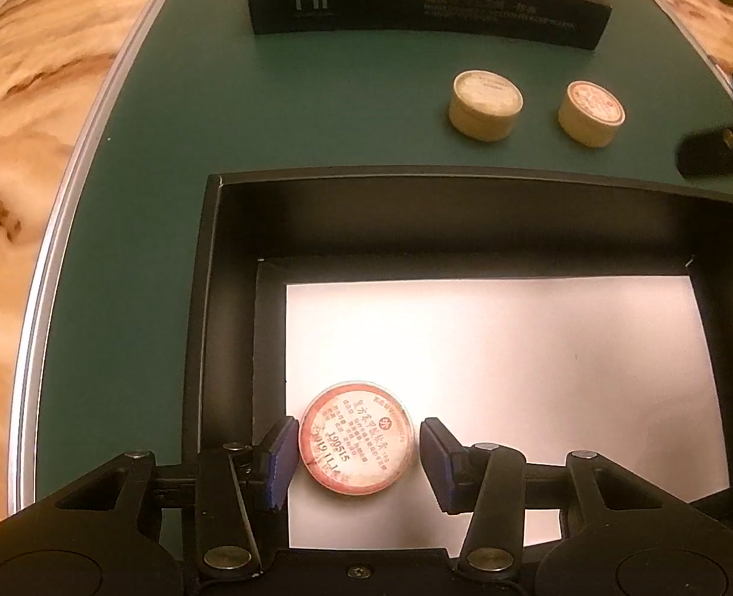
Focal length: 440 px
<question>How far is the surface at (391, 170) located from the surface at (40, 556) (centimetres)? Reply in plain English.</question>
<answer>15.6 centimetres</answer>
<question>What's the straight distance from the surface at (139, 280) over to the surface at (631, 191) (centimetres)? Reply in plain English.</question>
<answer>Straight line: 23.5 centimetres.</answer>
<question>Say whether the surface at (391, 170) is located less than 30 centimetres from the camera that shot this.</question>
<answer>Yes.</answer>
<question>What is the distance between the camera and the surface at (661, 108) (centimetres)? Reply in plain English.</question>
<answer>Its depth is about 27.7 centimetres.</answer>
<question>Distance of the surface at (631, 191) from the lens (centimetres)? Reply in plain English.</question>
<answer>The surface at (631, 191) sits about 16.7 centimetres away.</answer>
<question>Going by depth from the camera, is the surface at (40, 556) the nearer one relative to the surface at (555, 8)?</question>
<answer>Yes.</answer>
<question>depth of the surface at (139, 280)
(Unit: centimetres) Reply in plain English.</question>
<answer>The depth is 20.3 centimetres.</answer>
